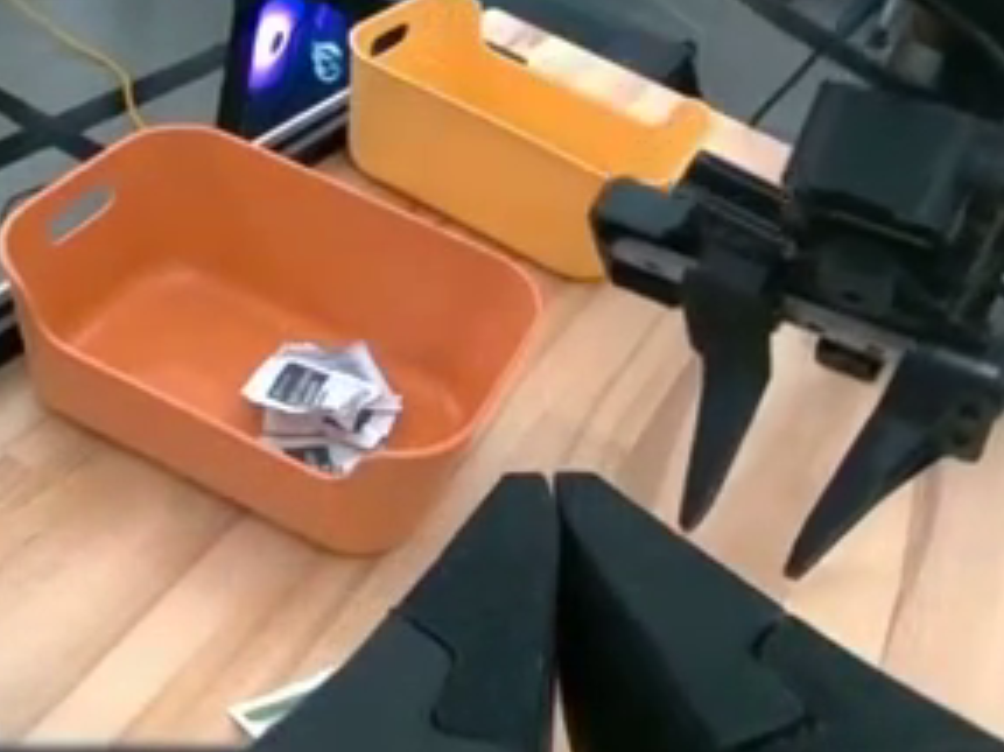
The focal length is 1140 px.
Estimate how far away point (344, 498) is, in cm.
42.6
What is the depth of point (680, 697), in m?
0.07
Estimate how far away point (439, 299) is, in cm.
52.5
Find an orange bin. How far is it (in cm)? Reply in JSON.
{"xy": [190, 257], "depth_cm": 55.2}
